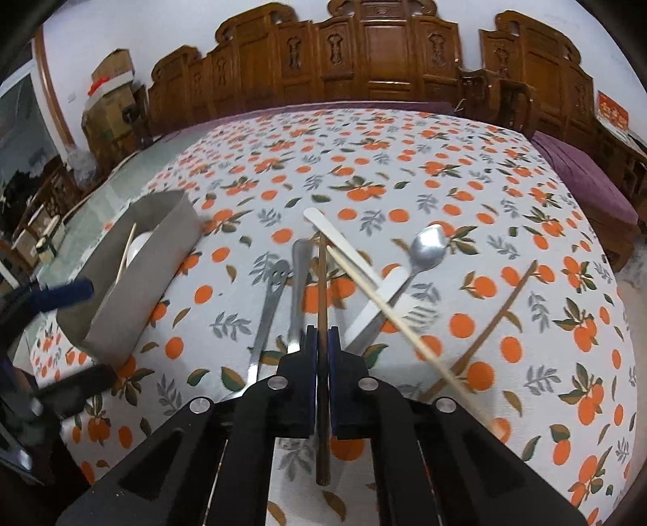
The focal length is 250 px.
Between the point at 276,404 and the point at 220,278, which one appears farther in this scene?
the point at 220,278

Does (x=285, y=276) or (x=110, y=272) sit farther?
(x=110, y=272)

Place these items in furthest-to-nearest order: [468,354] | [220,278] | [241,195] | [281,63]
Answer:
[281,63], [241,195], [220,278], [468,354]

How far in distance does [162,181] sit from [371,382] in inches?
21.61

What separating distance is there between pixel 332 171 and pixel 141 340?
301mm

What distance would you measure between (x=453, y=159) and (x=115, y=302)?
0.449 m

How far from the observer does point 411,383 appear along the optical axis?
5.52 inches

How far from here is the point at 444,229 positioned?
21.8 centimetres

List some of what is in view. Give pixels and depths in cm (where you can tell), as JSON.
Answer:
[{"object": "steel spoon", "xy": [427, 247], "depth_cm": 18.7}, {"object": "grey tray", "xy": [134, 300], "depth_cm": 18.4}, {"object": "dark brown chopstick", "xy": [322, 283]}, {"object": "pale chopstick", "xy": [388, 308], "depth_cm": 17.3}]

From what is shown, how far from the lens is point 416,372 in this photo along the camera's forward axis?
144mm

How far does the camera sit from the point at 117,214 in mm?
389

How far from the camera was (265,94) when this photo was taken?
1077mm

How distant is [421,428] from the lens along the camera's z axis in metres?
0.065

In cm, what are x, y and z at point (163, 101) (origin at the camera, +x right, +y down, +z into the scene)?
(-118.0, -127.7, 123.4)

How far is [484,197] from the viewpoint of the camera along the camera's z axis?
24.2 centimetres

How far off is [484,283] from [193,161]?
56.3 cm

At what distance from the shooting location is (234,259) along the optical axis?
0.234m

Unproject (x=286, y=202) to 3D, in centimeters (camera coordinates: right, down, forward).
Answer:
(-4.2, -8.3, 28.1)
